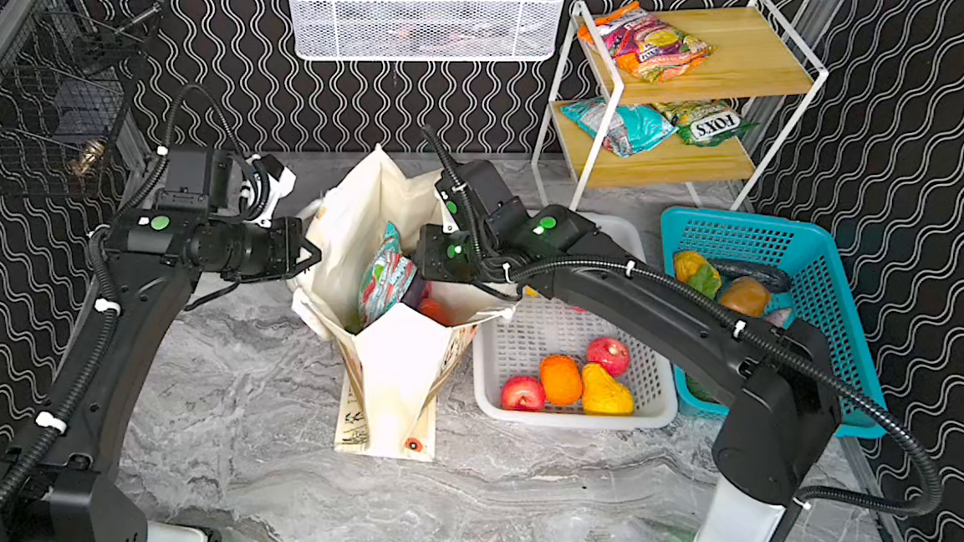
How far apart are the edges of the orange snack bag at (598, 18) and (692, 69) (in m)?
0.149
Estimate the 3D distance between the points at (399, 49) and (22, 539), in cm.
73.1
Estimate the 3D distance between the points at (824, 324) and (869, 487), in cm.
23.3
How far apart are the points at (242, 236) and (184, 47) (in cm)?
57.5
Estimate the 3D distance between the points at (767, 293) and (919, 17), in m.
0.433
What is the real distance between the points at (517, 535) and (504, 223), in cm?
43.9
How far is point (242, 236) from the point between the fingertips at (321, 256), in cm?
14.3
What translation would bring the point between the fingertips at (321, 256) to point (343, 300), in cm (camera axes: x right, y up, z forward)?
1.5, -7.2, 13.1
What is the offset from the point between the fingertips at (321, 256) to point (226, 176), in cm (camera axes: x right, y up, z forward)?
-8.0, 9.0, -13.8
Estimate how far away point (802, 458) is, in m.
0.482
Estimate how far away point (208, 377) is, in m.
0.944
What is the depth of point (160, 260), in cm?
52.6
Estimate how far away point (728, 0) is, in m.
1.012
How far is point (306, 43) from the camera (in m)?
0.925
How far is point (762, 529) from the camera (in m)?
0.562
